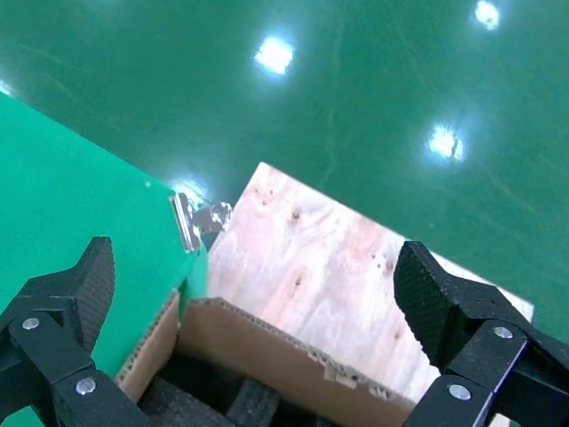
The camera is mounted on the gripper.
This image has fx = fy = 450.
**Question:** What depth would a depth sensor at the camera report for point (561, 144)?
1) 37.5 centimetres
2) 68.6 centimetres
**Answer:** 2

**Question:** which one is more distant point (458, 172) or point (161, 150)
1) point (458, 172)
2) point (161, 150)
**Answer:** 1

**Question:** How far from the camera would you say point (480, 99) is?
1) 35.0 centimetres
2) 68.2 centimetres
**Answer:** 2

